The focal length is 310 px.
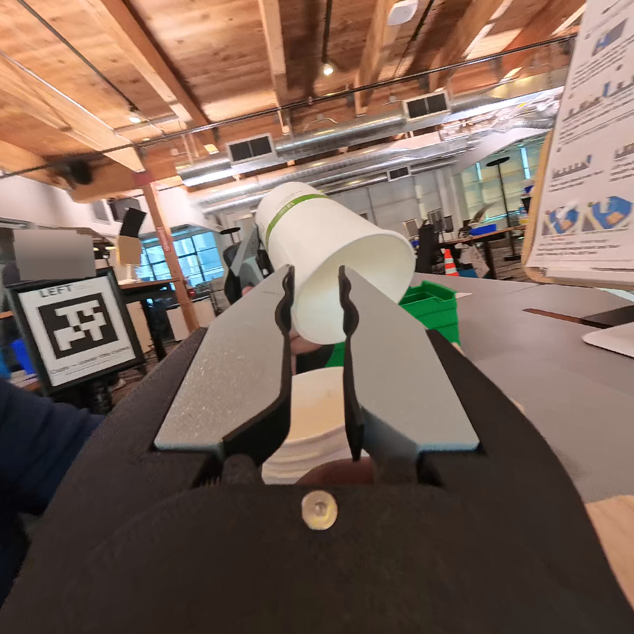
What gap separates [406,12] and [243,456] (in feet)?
13.40

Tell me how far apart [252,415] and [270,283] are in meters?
0.06

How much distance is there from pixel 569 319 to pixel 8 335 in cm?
290.0

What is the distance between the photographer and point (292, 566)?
1.82 inches

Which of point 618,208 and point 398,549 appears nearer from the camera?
point 398,549

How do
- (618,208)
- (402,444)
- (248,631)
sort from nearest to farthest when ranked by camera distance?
(248,631) < (402,444) < (618,208)

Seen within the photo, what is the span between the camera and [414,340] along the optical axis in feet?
0.30

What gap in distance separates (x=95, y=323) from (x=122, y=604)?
105.8 centimetres

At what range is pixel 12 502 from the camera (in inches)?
14.21

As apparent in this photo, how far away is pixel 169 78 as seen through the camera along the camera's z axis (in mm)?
3142

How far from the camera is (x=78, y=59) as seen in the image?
2.87 metres

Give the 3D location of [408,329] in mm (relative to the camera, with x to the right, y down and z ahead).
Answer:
(28, 4, 95)

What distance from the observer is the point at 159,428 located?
6.8 cm

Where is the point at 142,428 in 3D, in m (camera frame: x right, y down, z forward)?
(-0.037, 0.023, 0.068)

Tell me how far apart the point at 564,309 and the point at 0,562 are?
850mm

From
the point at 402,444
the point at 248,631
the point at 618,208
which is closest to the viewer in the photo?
the point at 248,631

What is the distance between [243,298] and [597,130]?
499 mm

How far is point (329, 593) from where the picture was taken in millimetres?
44

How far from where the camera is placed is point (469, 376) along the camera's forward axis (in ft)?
0.26

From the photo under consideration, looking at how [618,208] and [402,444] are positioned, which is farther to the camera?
[618,208]

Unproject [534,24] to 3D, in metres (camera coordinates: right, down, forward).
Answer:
(3.044, -4.098, 4.046)

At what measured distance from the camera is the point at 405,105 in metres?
4.34
